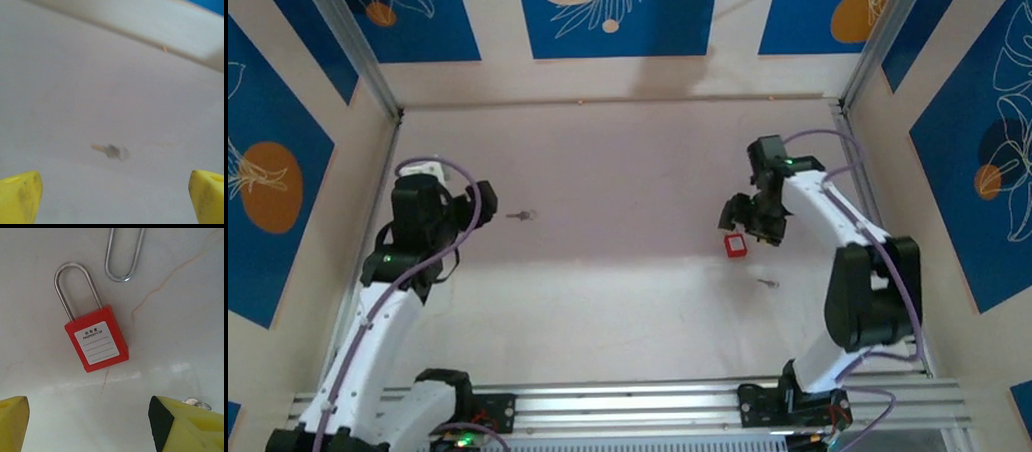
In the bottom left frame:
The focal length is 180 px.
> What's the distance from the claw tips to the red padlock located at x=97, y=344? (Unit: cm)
6.3cm.
